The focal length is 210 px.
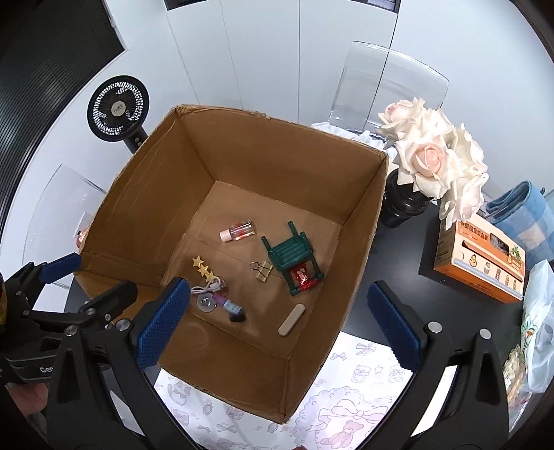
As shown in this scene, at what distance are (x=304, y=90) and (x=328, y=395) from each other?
1.19 m

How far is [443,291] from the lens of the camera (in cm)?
33.8

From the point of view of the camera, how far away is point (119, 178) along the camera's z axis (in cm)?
21.4

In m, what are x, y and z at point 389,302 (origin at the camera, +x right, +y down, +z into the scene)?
(0.052, 0.038, 0.084)

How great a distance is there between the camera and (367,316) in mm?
341

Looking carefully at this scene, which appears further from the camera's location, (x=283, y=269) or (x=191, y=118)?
(x=283, y=269)

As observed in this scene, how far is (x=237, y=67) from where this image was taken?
977mm

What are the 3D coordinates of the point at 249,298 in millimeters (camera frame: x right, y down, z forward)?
(-49, 135, 352)

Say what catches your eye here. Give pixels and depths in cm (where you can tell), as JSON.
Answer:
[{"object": "black fan", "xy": [117, 110], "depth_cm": 48.5}, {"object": "dark vase", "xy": [403, 199], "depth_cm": 32.0}, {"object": "orange carton", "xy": [481, 262]}, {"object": "white USB cable", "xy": [217, 285]}, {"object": "open cardboard box", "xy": [262, 152], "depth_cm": 28.5}, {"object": "pale stick", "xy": [292, 319], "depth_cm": 32.9}]

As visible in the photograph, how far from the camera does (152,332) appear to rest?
64 mm

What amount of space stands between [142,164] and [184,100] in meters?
1.08

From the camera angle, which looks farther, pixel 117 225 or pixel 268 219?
pixel 268 219

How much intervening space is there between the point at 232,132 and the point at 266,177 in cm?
10.3

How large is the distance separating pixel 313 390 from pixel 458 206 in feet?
1.25

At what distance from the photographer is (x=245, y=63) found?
0.94m

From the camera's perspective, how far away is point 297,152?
25.6cm

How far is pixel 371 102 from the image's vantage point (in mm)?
785

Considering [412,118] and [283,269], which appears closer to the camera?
[412,118]
